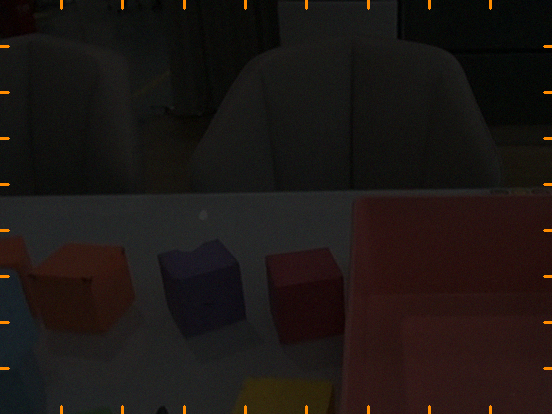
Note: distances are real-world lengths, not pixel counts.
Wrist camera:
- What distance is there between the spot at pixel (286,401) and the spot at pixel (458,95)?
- Straight line: 74.0 centimeters.
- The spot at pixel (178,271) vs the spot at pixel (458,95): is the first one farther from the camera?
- No
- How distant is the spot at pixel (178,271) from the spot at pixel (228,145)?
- It comes to 48.7 centimeters.
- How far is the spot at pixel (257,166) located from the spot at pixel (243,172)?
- roughly 3.1 centimeters
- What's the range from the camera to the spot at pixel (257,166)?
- The camera is 107.8 centimeters from the spot at pixel (257,166).
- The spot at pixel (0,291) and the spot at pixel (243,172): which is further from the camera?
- The spot at pixel (243,172) is deeper.
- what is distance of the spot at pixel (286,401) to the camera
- It's 39.8 centimeters away.
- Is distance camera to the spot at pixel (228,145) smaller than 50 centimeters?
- No
